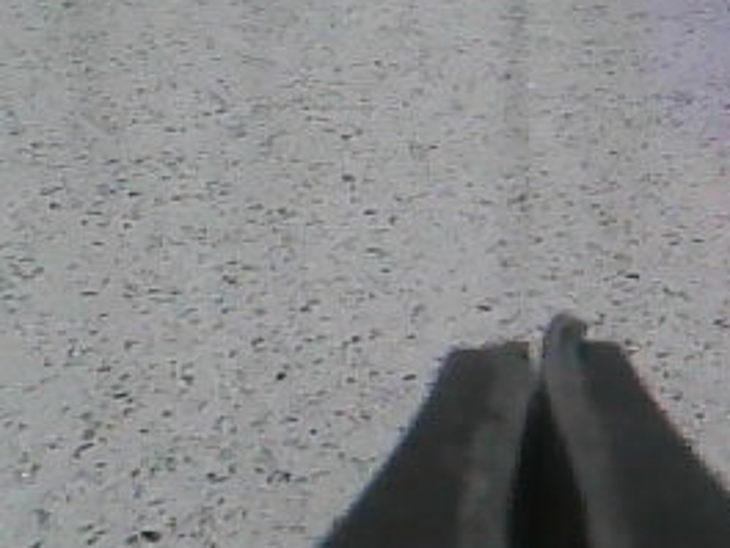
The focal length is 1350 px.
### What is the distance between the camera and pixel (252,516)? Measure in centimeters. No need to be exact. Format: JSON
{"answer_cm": 23}

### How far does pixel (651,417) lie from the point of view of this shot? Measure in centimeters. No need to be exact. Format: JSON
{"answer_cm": 10}

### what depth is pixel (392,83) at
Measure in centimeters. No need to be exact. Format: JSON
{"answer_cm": 38}

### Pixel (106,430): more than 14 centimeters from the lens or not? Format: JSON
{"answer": true}

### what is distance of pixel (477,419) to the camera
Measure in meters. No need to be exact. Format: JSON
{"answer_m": 0.10}

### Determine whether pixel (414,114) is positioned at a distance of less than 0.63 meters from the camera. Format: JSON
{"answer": true}

